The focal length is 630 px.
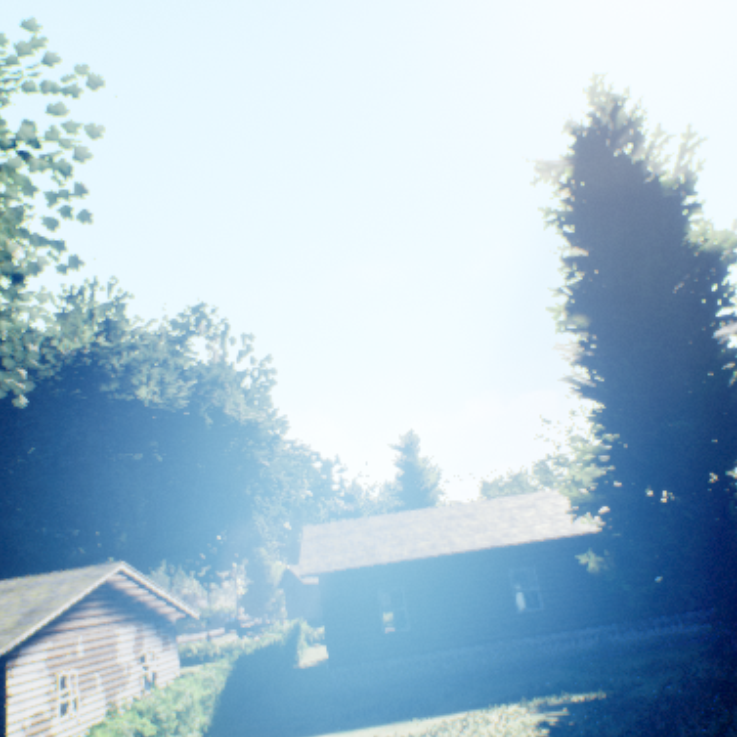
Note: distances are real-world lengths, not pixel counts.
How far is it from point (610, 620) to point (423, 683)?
7318mm

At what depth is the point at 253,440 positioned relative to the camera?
1478 inches

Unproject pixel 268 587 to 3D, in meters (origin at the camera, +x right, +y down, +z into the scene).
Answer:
(-12.77, 28.30, 77.43)

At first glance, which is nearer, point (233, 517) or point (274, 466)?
point (274, 466)

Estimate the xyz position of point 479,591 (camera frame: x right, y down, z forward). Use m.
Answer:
(4.14, 8.40, 22.68)

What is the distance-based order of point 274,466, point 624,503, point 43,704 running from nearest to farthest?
1. point 43,704
2. point 624,503
3. point 274,466

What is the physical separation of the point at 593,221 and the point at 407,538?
13684mm

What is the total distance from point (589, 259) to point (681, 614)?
1345 cm

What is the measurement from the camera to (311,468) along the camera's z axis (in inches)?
1713

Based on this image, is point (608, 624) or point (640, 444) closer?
point (640, 444)

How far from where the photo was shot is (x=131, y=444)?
30.7 metres

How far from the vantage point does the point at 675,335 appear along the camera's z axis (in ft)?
68.6

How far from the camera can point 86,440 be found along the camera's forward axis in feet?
104

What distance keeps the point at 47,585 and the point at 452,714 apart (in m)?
13.6

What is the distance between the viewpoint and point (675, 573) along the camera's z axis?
18.4 meters

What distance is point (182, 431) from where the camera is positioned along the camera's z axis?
35897 millimetres

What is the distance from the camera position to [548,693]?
17657mm

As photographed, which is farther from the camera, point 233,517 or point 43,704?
point 233,517

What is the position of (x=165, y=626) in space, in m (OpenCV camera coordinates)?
(-8.28, 10.59, 24.43)

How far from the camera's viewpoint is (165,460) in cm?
3551

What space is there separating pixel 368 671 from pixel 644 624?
407 inches

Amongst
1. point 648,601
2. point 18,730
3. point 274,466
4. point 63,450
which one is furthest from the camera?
point 274,466

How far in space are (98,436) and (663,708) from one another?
2714 cm
